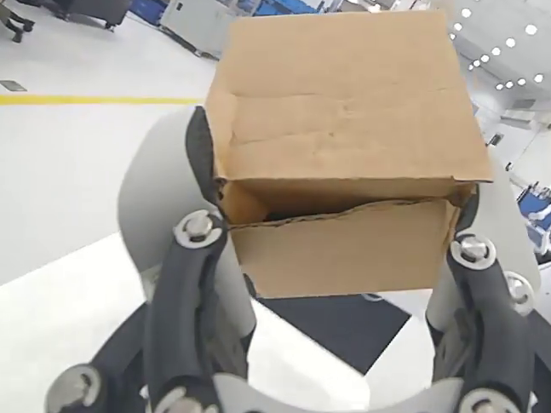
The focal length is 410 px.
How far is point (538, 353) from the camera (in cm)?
8.2
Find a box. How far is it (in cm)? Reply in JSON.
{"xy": [352, 154], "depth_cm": 10.9}
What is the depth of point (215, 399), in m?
0.063
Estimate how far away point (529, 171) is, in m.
8.262
